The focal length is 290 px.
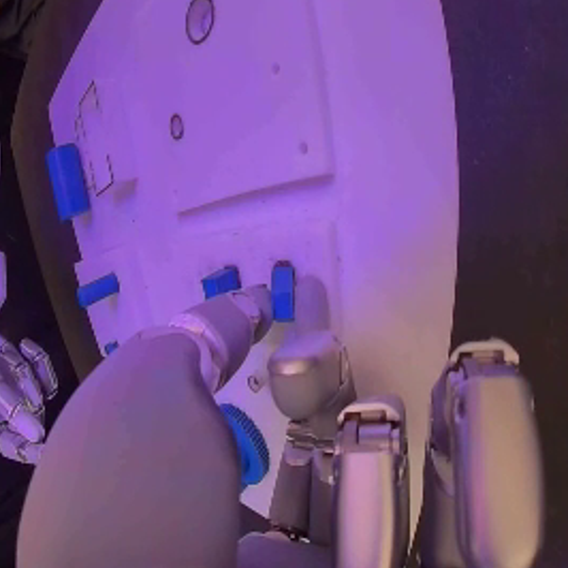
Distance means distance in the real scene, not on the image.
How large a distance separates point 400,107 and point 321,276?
0.067 metres

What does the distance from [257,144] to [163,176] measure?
8.3 cm

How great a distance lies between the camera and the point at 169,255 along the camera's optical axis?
0.657ft

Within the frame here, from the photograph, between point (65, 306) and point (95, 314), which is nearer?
point (95, 314)

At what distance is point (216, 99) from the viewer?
0.453 ft

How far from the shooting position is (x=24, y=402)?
19.1 cm

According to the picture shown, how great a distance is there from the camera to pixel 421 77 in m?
0.095

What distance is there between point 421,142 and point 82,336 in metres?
0.535

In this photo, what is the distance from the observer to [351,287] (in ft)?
0.437

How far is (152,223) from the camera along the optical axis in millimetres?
203

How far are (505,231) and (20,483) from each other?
1343 mm

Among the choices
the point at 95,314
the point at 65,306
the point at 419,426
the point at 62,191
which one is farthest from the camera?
the point at 65,306

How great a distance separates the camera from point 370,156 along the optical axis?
11.4cm

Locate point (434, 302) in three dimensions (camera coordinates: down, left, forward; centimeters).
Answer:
(0.4, -6.3, 11.3)

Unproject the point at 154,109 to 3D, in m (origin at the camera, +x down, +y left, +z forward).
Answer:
(-0.093, 0.078, 0.165)

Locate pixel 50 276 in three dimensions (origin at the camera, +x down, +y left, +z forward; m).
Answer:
(-0.038, 0.465, 0.466)

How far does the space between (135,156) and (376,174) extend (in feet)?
0.558

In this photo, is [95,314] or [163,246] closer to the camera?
[163,246]

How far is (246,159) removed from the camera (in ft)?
0.452

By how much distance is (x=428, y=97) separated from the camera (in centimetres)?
9.6

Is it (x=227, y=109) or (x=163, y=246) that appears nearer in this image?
(x=227, y=109)

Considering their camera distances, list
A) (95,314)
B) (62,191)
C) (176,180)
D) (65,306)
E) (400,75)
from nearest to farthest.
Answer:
(400,75) → (176,180) → (62,191) → (95,314) → (65,306)

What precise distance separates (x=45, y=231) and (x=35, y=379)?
0.287 metres
